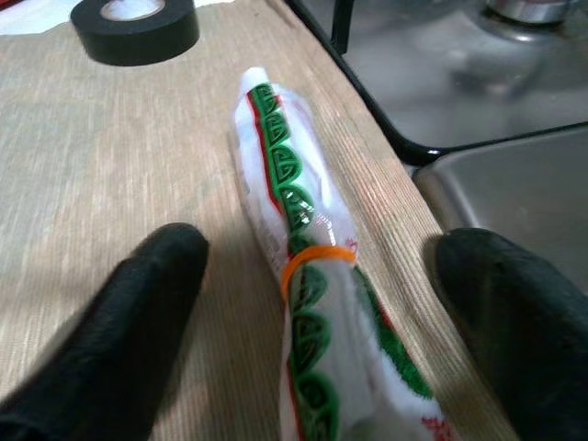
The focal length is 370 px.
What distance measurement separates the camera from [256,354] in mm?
89

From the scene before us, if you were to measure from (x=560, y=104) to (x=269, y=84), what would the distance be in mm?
116

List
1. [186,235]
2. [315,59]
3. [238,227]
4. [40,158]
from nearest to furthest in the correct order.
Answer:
[186,235] < [238,227] < [40,158] < [315,59]

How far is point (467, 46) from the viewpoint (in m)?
0.175

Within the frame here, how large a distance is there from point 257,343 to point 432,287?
0.047m

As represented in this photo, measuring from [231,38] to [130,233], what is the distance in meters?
0.132

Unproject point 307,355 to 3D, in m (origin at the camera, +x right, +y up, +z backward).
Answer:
(0.003, -0.025, -0.068)

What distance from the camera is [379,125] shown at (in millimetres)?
136

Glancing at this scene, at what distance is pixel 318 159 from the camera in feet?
0.344

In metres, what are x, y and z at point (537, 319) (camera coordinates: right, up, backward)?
(0.043, -0.018, -0.063)

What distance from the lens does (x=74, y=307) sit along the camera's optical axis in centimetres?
9.8

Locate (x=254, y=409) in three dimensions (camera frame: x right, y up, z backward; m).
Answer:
(-0.008, -0.043, -0.082)

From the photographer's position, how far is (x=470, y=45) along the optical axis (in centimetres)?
17.6

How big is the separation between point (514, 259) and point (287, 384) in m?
0.051

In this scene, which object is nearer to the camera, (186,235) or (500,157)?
(186,235)

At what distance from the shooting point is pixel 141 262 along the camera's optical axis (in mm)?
71

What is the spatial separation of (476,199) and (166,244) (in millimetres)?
92

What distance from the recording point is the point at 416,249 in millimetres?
99

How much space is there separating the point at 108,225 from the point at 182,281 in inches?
1.84

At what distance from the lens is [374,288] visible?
0.095 meters

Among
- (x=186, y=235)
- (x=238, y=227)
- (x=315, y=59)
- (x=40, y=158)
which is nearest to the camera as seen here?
(x=186, y=235)

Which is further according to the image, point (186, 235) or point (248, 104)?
point (248, 104)
